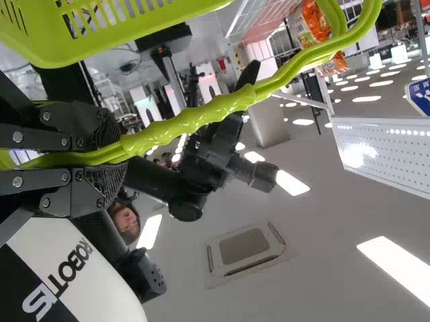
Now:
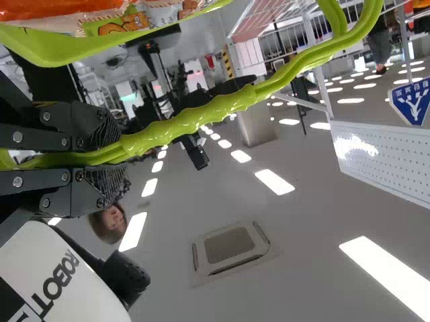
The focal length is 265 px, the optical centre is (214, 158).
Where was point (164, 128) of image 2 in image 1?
moved
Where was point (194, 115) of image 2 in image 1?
moved
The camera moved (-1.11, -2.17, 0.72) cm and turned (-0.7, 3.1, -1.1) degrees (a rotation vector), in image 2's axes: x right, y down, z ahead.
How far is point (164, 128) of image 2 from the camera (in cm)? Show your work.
Match in image 1: it moved, so can't triangulate
Depth by eye ≈ 16.4 cm
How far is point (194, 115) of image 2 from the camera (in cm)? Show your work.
Match in image 1: it moved, so can't triangulate
Depth by eye ≈ 16.5 cm
